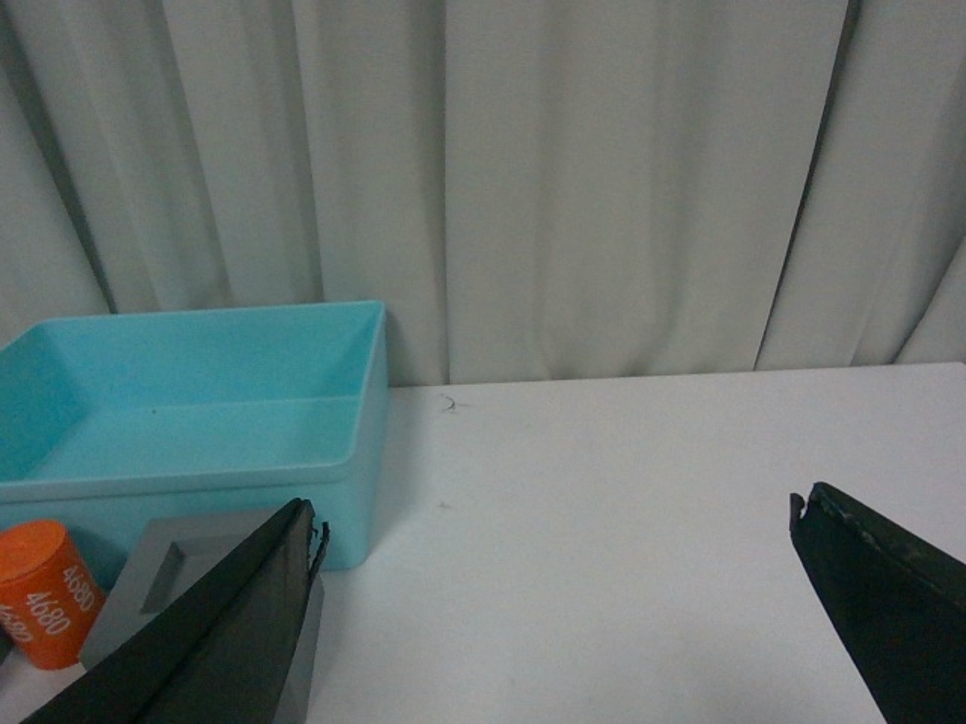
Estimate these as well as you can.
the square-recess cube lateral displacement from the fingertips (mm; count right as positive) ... -182
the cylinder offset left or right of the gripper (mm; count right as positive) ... -253
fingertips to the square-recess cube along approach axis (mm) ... 152
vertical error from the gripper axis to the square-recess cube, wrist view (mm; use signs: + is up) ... -187
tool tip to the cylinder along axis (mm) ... 148
